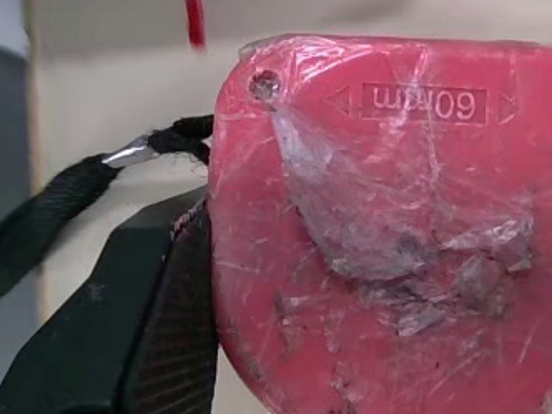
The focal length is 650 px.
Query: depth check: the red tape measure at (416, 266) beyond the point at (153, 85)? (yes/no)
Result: no
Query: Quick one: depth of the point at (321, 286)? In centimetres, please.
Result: 8.7 centimetres
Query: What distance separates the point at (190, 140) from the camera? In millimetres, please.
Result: 105 millimetres
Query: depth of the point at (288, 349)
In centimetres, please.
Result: 8.8 centimetres
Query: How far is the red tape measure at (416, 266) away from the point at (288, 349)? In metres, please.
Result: 0.020 metres
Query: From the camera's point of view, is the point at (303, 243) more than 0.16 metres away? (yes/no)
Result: no
